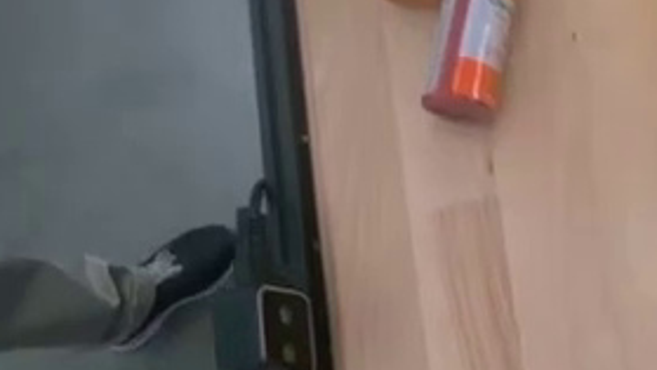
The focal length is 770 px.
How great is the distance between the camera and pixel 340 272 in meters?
0.397

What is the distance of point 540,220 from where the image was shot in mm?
356

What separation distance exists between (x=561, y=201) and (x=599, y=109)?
48mm

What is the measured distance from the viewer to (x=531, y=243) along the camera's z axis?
0.356 meters

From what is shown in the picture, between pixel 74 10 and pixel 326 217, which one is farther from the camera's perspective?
pixel 74 10

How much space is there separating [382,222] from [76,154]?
1.254 meters

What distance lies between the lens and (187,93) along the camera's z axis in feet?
4.809

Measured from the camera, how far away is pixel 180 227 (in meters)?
1.403

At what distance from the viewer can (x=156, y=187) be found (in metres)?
1.448

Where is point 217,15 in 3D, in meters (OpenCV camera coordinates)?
(-0.191, -0.302, 1.471)

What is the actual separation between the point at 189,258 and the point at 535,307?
1.028 m

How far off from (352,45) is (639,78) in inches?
6.06

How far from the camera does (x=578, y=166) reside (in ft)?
1.163

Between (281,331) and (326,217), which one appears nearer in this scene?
(281,331)

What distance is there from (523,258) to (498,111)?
7.5cm

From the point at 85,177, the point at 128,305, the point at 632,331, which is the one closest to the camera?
the point at 632,331

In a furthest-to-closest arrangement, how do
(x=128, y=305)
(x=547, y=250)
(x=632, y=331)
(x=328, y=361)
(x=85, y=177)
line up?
(x=85, y=177) → (x=128, y=305) → (x=328, y=361) → (x=547, y=250) → (x=632, y=331)

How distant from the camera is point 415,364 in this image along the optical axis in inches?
14.44

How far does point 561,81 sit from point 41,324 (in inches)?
35.54

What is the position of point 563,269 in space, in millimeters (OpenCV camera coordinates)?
(111, 39, 346)

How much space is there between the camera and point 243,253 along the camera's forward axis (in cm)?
37.6

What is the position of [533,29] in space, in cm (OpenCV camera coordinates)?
(10.3, -7.8, 38.0)

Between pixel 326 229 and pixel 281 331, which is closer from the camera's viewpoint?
pixel 281 331
